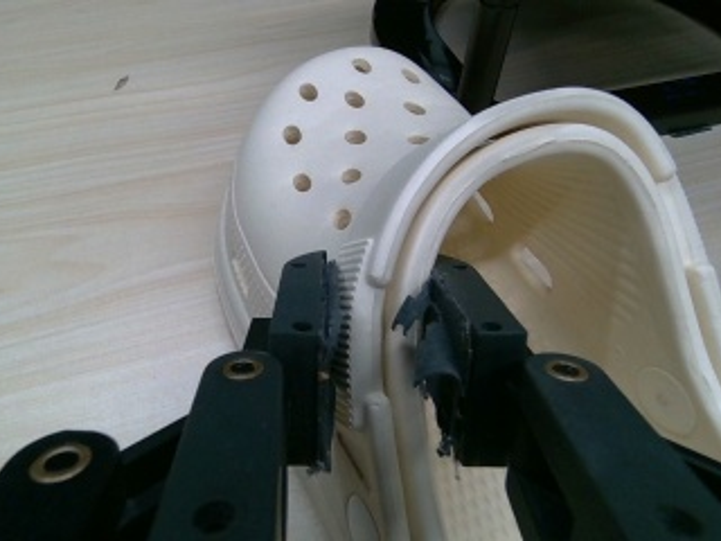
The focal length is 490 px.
The depth at the spot at (717, 161) is 261 millimetres.
distance from the spot at (217, 86) to the spot at (158, 226) is roughly 114 millimetres
Comparing the spot at (158, 226) and the spot at (535, 86), the more distant object is the spot at (535, 86).
In camera coordinates, the spot at (113, 66) has a depth of 301 millimetres.
Taking the spot at (312, 427) as the reference, the spot at (228, 330) is farther away by 109 millimetres.
The depth at the spot at (217, 86) is 289 millimetres.
